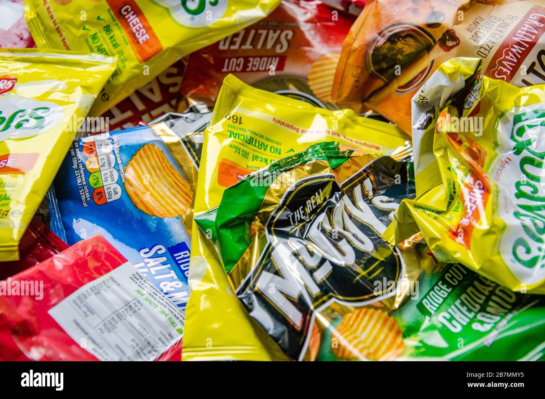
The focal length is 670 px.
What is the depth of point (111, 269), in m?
0.356
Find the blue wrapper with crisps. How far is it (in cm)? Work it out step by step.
Position in the image: (132, 198)
Edge pixels: (90, 136), (188, 298)
Span in pixels = √((188 - 90)² + (298 - 136)²) = 189 px
True span ≈ 11.0 cm
Distance from the camera = focal length · true span / span in pixels = 670 · 11.0 / 189 = 39.0 cm
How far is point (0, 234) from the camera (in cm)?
35.0
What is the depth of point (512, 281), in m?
0.308
